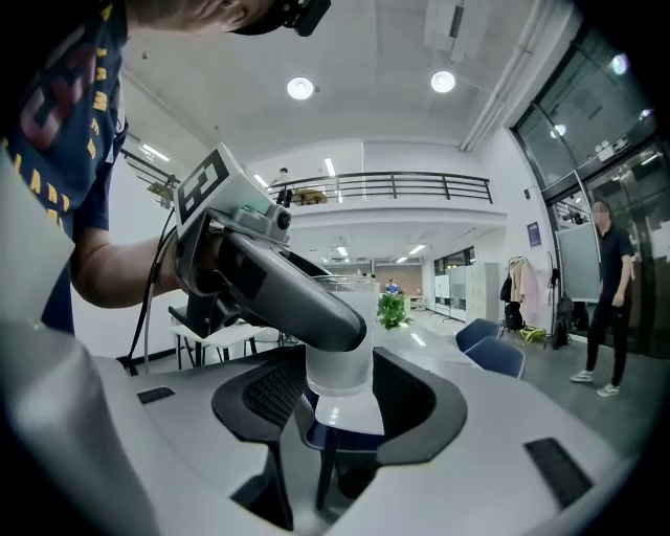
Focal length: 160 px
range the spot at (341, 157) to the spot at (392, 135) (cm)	166
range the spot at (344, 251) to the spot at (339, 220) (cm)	235
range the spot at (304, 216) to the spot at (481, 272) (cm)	456
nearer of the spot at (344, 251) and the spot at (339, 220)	spot at (339, 220)
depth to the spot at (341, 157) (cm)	434
